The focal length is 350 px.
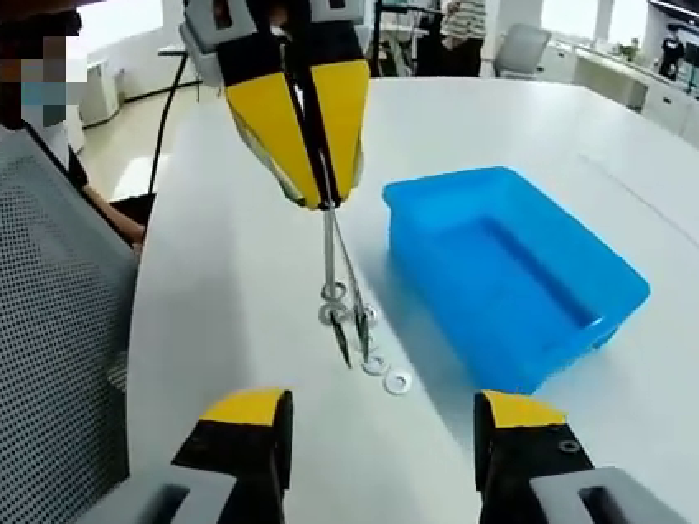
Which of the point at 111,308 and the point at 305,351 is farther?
the point at 111,308

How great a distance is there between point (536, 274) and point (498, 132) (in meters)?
0.318

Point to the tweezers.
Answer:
(330, 254)

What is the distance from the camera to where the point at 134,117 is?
9.842 ft

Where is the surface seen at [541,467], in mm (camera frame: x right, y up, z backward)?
(41, -48, -60)

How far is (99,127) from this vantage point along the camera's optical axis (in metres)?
2.944

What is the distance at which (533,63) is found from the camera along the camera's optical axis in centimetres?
180.1

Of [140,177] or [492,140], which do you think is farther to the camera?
[140,177]

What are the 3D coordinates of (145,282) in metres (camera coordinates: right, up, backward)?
(-0.166, -0.019, -0.250)

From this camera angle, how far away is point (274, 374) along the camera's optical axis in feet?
0.639

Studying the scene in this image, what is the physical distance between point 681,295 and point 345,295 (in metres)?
0.309

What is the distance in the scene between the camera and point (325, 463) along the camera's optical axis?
154mm

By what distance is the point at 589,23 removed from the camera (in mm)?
3407

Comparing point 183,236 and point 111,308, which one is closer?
point 111,308

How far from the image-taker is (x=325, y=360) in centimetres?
20.2

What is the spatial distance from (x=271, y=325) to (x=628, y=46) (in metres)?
5.856

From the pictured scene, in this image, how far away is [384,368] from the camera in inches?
7.75

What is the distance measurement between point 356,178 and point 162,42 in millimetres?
4585
